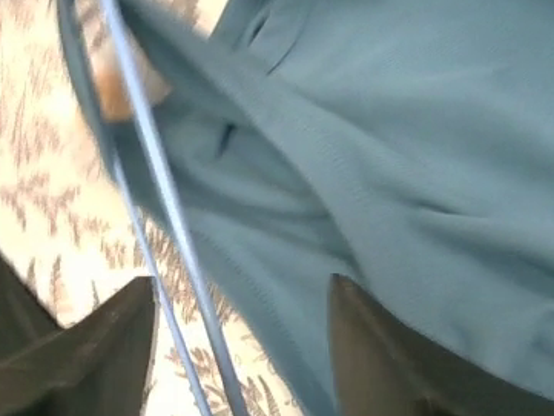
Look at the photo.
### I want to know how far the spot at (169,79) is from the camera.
28.6 cm

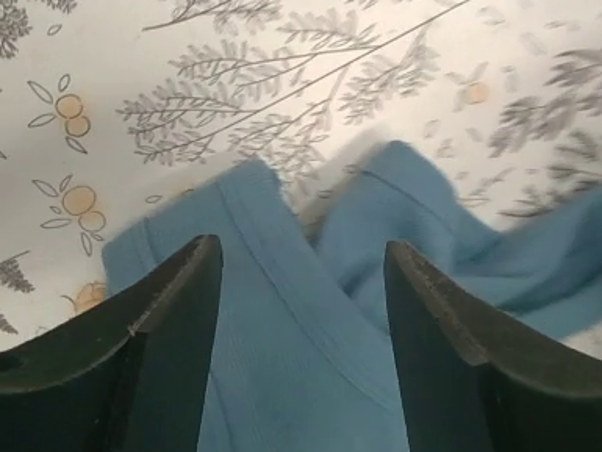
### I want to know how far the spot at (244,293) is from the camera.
23.1 cm

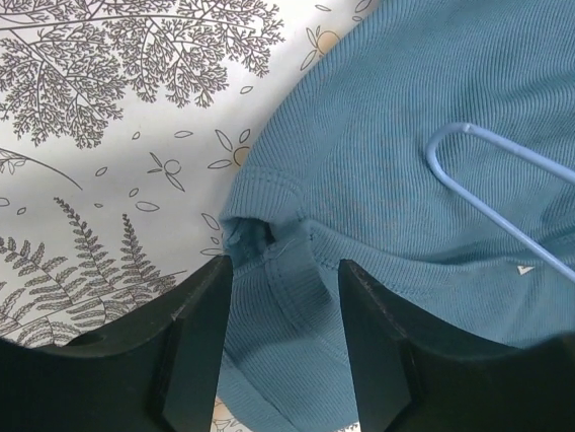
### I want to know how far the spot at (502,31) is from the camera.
16.1 cm

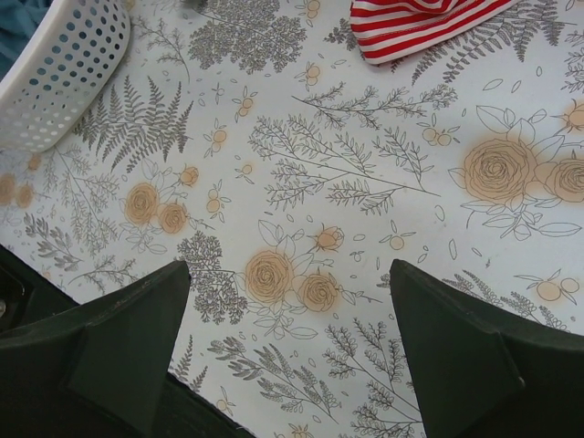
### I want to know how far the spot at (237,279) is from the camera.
28.1 cm

